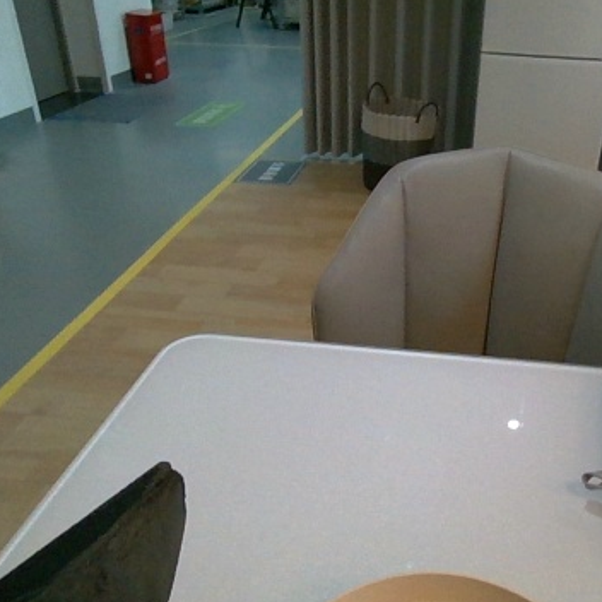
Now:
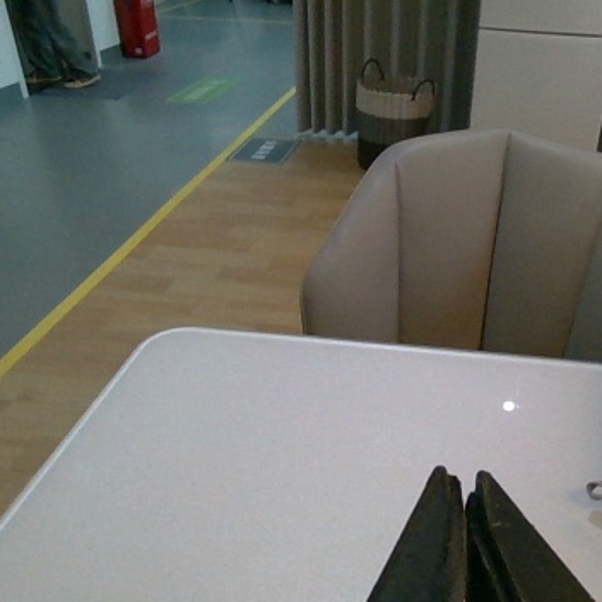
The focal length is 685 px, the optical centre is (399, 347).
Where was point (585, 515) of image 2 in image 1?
[581, 504]
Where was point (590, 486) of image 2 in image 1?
[586, 477]
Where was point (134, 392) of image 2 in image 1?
[156, 394]
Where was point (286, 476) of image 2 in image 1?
[301, 470]
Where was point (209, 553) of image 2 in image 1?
[230, 538]
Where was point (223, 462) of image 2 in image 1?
[241, 457]
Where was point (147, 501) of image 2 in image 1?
hidden
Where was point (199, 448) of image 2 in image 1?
[218, 445]
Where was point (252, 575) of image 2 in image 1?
[270, 558]
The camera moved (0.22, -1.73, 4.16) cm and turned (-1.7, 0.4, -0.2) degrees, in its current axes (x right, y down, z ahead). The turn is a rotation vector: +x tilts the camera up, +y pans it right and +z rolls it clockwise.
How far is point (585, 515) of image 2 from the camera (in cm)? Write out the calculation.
In image 1: (581, 504)
Lens distortion: small
Corrected for the turn = (581, 504) rotated by (1.7, -0.4, 0.2) degrees = (574, 483)
Shift in y = 483 - 515 = -32 px
Pixels from centre = 483 - 347 = 136 px
Depth = (focal length * move down - pixels from centre * move ahead) / shift = (685 * (-1.73) - 136 * 4.16) / (-32) = (-1185.05 - 565.76) / (-32) = -1750.81 / (-32) = 54.7 cm
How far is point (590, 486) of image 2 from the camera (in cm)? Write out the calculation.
In image 1: (586, 477)
Lens distortion: small
Corrected for the turn = (586, 477) rotated by (1.7, -0.4, 0.2) degrees = (580, 456)
Shift in y = 456 - 486 = -30 px
Pixels from centre = 456 - 347 = 109 px
Depth = (focal length * move down - pixels from centre * move ahead) / shift = (685 * (-1.73) - 109 * 4.16) / (-30) = (-1185.05 - 453.44) / (-30) = -1638.49 / (-30) = 54.6 cm
